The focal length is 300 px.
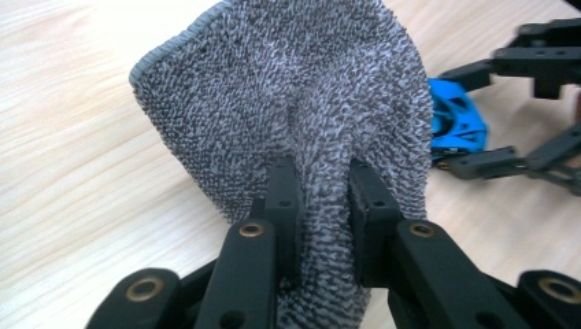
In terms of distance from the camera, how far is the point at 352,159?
9.0 centimetres

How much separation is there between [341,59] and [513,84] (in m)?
0.253

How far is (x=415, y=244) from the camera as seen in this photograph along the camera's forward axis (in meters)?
0.062

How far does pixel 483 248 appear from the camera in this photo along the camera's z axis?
0.192 meters

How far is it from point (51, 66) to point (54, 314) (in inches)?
6.49

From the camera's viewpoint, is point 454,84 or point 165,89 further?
point 454,84

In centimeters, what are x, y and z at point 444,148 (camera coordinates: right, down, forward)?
(10.1, -1.1, 19.4)

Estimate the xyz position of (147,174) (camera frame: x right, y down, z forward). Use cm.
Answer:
(-8.9, 0.6, 18.4)

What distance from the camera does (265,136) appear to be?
0.099 metres

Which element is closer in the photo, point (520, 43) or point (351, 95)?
point (351, 95)

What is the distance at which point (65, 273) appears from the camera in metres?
0.154

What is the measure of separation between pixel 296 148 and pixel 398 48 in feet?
0.150

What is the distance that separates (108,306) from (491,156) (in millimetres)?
209

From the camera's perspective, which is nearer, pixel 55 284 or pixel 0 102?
pixel 55 284

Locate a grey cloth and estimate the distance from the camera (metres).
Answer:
(295, 103), 0.100 metres

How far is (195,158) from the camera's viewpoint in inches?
4.03

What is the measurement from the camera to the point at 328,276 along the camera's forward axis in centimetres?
7.6

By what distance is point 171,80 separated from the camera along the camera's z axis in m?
0.099
